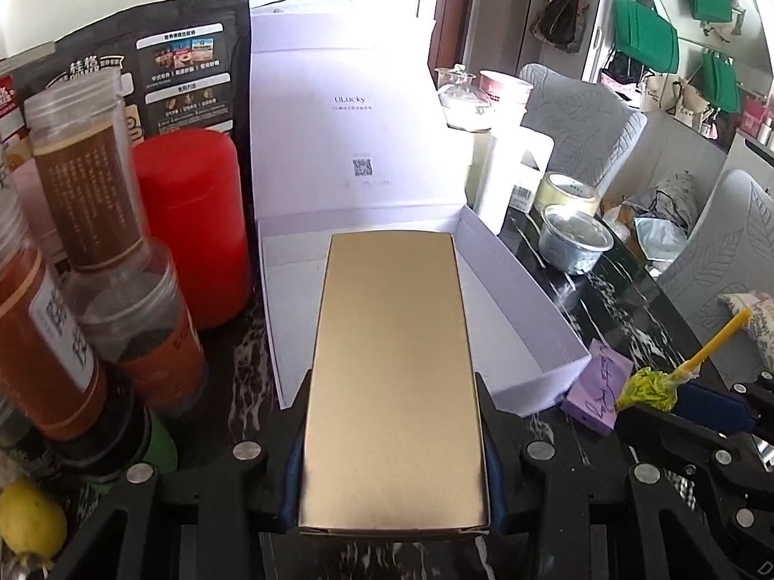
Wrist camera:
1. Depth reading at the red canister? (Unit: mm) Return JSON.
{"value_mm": 223}
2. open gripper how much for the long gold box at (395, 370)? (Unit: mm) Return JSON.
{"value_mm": 43}
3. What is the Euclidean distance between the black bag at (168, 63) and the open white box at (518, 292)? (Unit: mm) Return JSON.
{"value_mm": 384}
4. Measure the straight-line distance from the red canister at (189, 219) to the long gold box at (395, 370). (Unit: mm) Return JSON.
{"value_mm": 199}
